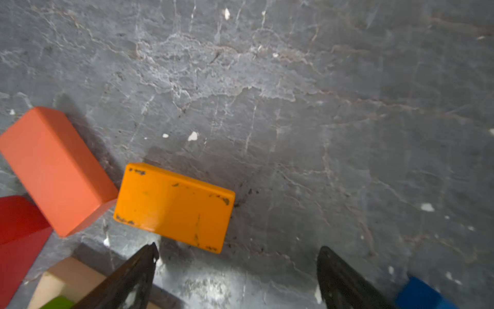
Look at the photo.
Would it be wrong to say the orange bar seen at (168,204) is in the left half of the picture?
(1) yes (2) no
2
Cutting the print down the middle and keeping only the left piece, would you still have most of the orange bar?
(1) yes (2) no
1
